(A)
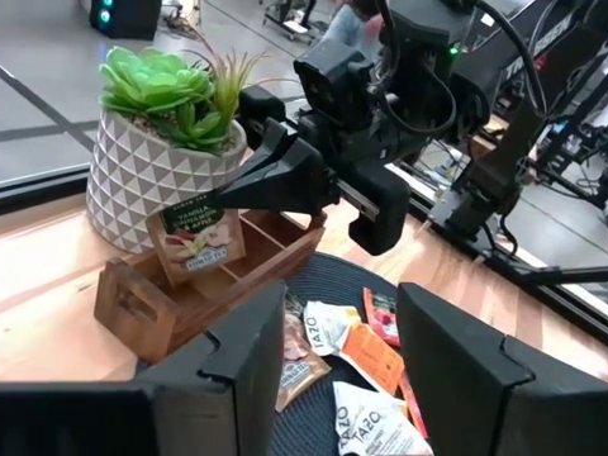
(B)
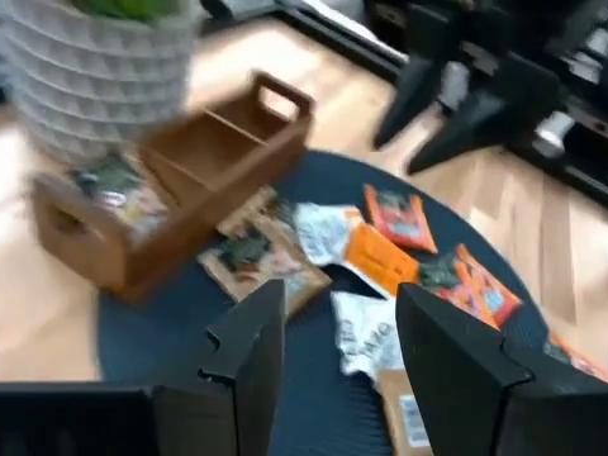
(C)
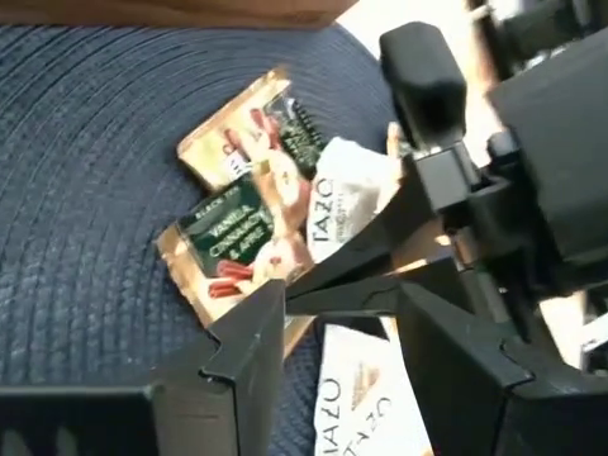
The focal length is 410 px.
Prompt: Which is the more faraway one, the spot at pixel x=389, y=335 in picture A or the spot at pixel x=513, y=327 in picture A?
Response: The spot at pixel x=513, y=327 in picture A is deeper.

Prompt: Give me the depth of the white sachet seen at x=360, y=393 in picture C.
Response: 196 millimeters or so.

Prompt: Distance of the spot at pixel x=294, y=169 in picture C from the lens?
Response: Its depth is about 204 millimeters.

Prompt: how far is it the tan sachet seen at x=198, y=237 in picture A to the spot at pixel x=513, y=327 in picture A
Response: approx 476 millimeters

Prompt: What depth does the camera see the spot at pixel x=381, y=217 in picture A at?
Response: Approximately 293 millimeters.

